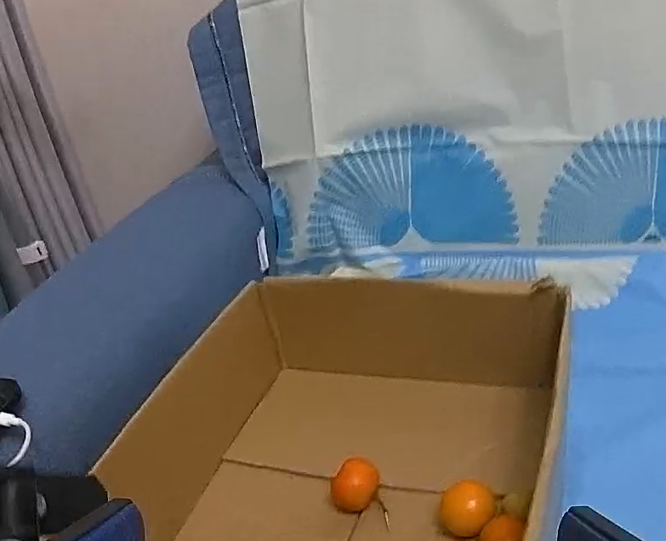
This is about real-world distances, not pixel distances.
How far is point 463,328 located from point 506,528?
0.197 metres

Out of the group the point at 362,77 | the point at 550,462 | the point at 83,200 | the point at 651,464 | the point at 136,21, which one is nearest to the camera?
the point at 550,462

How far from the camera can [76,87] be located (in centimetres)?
110.6

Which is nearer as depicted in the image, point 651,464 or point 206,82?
point 651,464

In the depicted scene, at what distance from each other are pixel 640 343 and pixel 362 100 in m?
0.429

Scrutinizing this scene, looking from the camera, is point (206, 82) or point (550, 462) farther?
point (206, 82)

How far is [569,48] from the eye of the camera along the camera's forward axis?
68.1 centimetres

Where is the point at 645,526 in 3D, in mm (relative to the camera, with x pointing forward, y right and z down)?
(399, 230, 181)

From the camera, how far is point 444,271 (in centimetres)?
77.2

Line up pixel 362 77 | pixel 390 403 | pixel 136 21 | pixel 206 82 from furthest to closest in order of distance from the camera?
1. pixel 136 21
2. pixel 206 82
3. pixel 362 77
4. pixel 390 403

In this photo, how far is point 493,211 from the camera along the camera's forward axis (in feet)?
2.505

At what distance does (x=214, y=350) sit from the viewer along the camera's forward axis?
0.527 meters

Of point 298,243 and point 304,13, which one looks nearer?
point 304,13

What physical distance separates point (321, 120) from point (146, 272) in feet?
0.964

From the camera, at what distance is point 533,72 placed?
0.703 metres

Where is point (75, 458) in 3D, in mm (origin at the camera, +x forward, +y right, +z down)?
(460, -206, 143)

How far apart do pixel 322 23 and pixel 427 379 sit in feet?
1.522

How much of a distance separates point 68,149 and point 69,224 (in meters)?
0.151

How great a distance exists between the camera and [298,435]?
0.537m

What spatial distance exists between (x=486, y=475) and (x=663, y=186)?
450mm

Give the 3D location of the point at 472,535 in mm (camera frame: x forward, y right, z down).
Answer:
(392, 93, 175)

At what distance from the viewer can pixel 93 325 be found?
56.1 cm

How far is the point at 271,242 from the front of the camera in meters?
0.841
